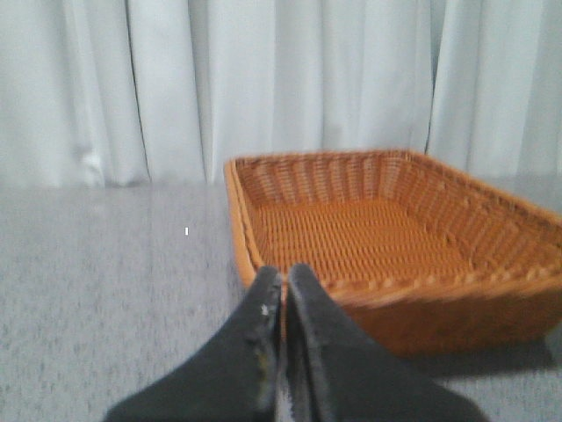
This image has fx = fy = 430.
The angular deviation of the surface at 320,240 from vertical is 90 deg.
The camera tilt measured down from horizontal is 19 deg.
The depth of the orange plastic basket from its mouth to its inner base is 2.3 inches.
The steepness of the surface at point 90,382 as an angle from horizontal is 0 deg.
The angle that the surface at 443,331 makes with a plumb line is 26 deg.
